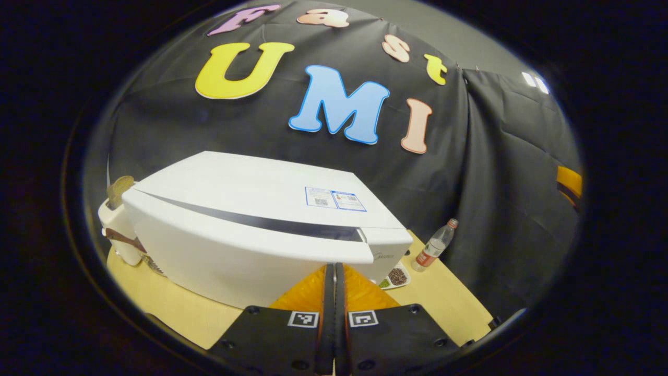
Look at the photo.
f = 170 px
Q1. What distance is there between point (366, 204) and the white microwave at (250, 183) in centimeters?
A1. About 19.6 cm

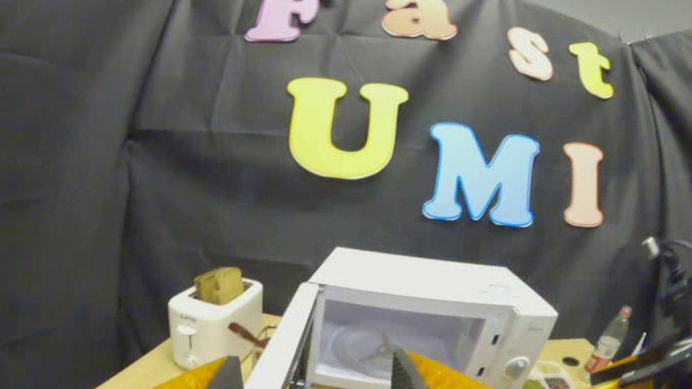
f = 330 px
Q2. What distance is there between the toaster at (216, 320) and point (301, 109) in centimeters?
A2. About 70.0 cm

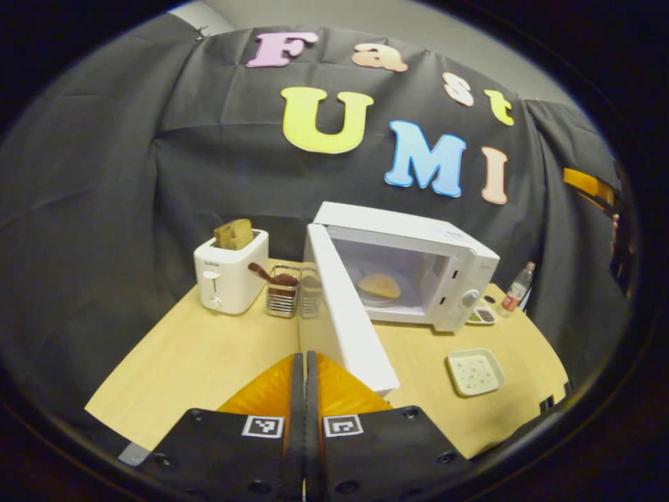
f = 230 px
Q3. What distance is there between the boxy white microwave oven at (416, 272) and point (147, 126) in centimeters?
A3. About 113.6 cm

